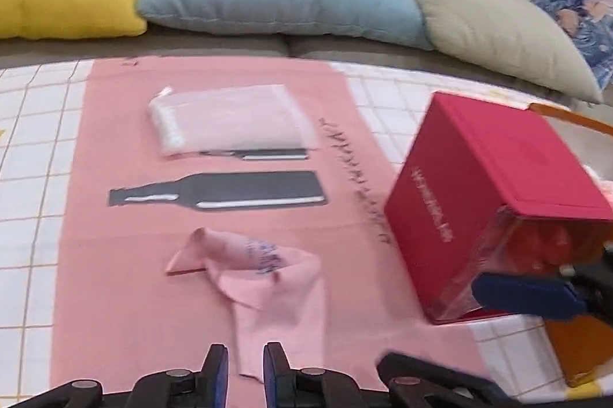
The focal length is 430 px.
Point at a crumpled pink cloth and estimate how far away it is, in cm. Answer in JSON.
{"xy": [265, 282], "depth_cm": 28.6}
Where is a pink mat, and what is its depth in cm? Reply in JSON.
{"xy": [110, 224], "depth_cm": 30.7}
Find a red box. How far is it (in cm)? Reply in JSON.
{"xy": [498, 200], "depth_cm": 20.8}
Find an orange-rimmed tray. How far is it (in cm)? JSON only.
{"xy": [597, 362], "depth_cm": 23.4}
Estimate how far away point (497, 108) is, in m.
0.266
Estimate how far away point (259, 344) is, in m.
0.262
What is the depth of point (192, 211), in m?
0.324
